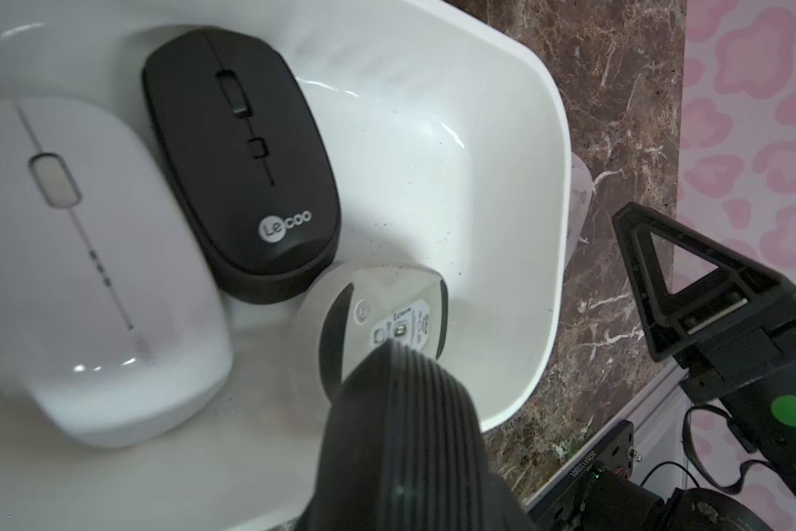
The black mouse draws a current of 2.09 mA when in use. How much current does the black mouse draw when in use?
2.09 mA
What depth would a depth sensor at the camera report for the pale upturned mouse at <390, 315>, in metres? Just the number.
0.169
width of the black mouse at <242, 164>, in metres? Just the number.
0.057
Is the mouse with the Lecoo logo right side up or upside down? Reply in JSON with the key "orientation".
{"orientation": "right side up"}
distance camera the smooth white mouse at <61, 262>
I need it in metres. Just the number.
0.115
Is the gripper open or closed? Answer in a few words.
It can't be told from this view
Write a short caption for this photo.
Computer mice in a white tub
